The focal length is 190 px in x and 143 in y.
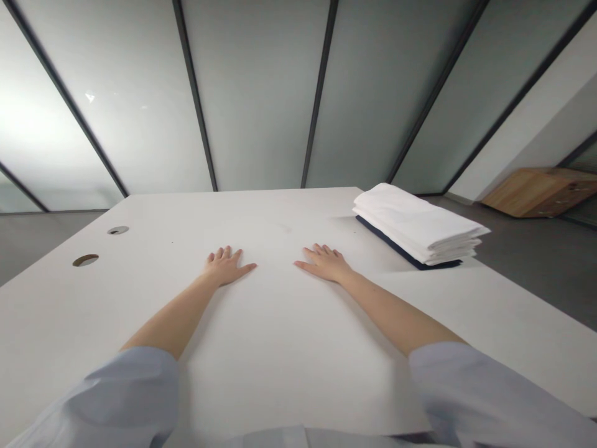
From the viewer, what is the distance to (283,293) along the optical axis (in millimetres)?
423

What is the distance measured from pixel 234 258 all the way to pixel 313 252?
0.724 feet

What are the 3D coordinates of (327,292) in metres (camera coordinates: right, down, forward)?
(0.060, 0.197, 0.443)

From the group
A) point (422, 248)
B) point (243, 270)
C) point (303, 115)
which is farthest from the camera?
point (303, 115)

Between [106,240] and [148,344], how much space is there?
522mm

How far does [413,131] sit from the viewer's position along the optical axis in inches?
85.98

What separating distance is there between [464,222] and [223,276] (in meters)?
0.553

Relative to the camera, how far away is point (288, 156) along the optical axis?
1.974 metres

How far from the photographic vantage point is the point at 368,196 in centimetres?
70.5

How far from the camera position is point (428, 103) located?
6.441 ft

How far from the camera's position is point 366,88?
1762 millimetres

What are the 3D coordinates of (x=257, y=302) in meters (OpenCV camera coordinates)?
(-0.086, 0.216, 0.393)

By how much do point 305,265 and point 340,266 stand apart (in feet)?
0.278

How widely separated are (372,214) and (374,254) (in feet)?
0.543

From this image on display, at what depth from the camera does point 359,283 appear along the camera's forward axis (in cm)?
44.1

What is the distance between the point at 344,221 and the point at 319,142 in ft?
5.402

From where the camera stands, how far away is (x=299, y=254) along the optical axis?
0.560m

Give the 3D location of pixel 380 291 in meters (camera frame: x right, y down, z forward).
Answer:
(0.154, 0.174, 0.419)

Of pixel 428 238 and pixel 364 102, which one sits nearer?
pixel 428 238

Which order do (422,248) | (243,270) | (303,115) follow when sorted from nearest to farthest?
(243,270), (422,248), (303,115)

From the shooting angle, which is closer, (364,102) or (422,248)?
(422,248)

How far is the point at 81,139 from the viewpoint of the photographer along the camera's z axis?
1395mm
